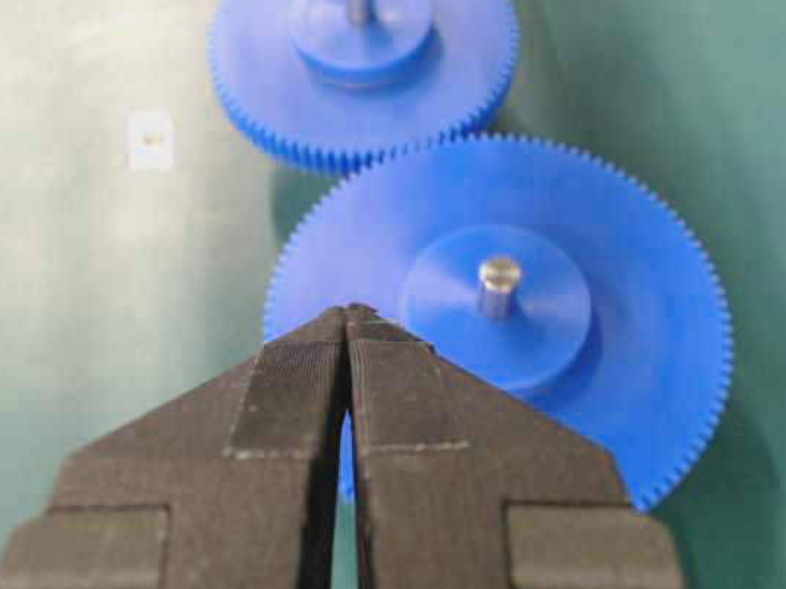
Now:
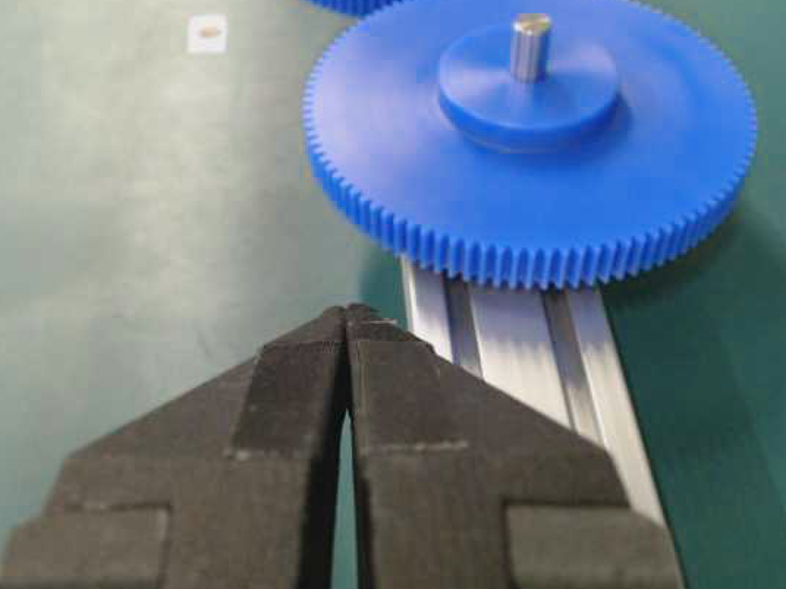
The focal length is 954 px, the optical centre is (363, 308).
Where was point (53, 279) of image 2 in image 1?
[19, 494]
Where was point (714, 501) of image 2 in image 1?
out of view
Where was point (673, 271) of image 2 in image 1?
hidden
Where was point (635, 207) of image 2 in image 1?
hidden
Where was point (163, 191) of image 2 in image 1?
[122, 370]
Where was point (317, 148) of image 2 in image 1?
hidden
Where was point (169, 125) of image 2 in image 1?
[120, 276]
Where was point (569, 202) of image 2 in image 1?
hidden
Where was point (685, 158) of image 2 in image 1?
[659, 404]
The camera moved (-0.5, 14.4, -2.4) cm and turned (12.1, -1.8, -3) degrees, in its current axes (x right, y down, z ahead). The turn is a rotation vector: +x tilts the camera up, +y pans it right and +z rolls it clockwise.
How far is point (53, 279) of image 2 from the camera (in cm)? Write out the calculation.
Same point in image 1: (19, 494)
Lens distortion: small
Without the rotation = (19, 494) rotated by (-12.1, 1.8, 3) degrees = (16, 693)
Parallax in y = 693 − 279 = 414 px
Pixels from centre = 693 − 308 = 385 px
Depth = (focal length × move down − pixels from centre × move ahead) / parallax = (954 × 14.4 − 385 × (-2.4)) / 414 = (13737.6 − (-924)) / 414 = 14661.6 / 414 = 35.4 cm
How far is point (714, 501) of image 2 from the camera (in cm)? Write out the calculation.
Same point in image 1: out of view, so can't triangulate
Depth by eye ≈ 27.8 cm
